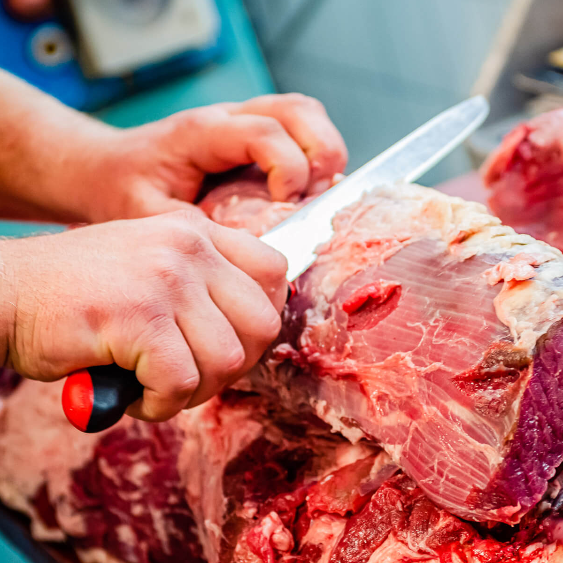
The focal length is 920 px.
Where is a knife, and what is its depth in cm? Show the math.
Position in the image: (296, 243)
Edge pixels: (68, 417), (483, 99)
Size in the image = sqrt((483 - 68)^2 + (417 - 99)^2) = 523 px
True size: about 39.5 cm
Depth = focal length * true size / size in the image = 920 * 39.5 / 523 = 69.5 cm
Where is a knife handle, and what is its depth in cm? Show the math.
Position in the image: (104, 392)
Edge pixels: (65, 414), (296, 289)
Size in the image = sqrt((296 - 65)^2 + (414 - 289)^2) = 263 px
True size: about 15.9 cm
Depth = focal length * true size / size in the image = 920 * 15.9 / 263 = 55.6 cm
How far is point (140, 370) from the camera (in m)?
0.569
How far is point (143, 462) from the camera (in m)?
0.814
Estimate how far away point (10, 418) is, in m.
0.879
